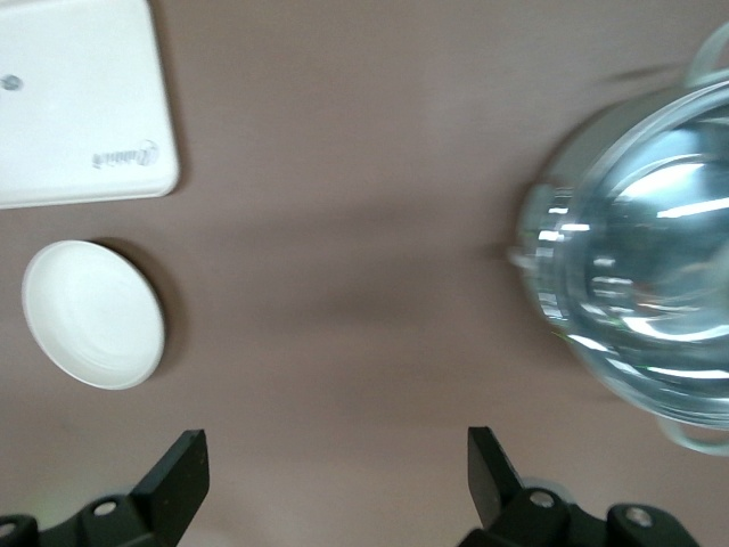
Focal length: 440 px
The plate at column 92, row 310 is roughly 20.6 cm across.
